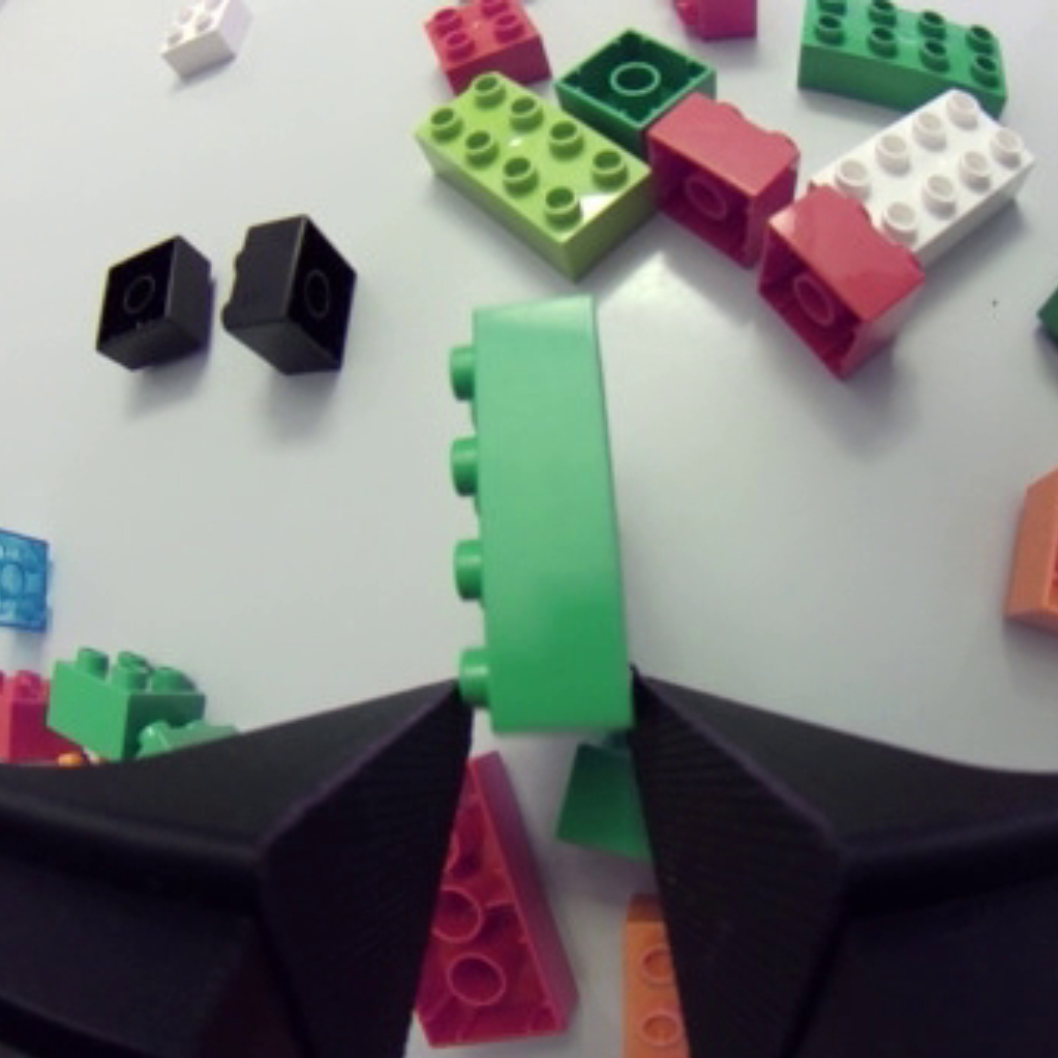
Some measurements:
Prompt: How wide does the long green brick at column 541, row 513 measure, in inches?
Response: 0.9 in

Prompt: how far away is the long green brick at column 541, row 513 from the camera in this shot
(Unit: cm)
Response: 10.9 cm

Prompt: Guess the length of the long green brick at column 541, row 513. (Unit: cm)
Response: 6.9 cm

